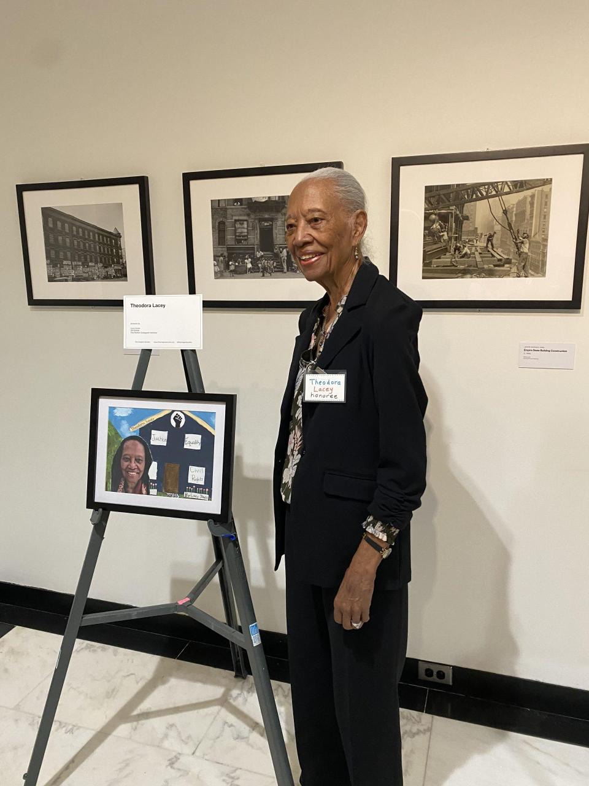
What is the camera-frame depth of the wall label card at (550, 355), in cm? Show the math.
Opposite edges: (518, 355), (574, 357)
Actual span across the view ≈ 17.5 cm
Span in pixels = √((574 − 518)² + (357 − 355)²) = 56 px
Focal length ≈ 540 px
Depth = focal length × actual span ÷ span in pixels = 540 × 17.5 ÷ 56 = 168.8 cm
